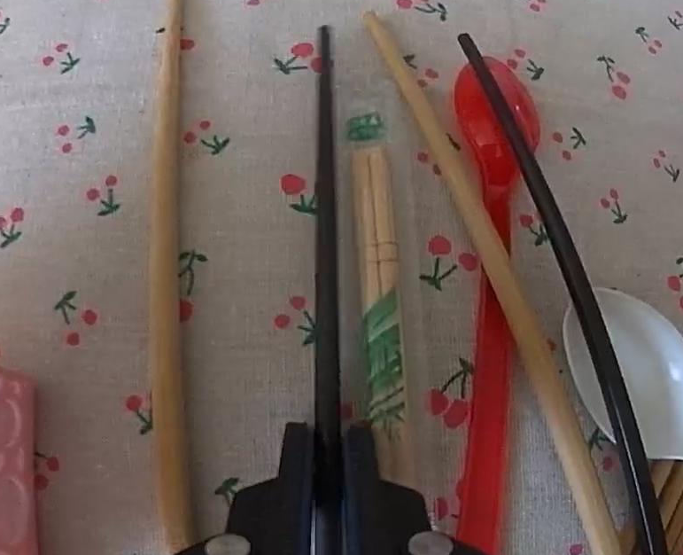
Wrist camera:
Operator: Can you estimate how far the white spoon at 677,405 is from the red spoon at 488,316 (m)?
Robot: Around 0.062 metres.
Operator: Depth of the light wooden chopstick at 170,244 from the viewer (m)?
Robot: Its depth is about 0.131 metres.
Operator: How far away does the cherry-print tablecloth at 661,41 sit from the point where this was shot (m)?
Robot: It's roughly 0.178 metres from the lens.
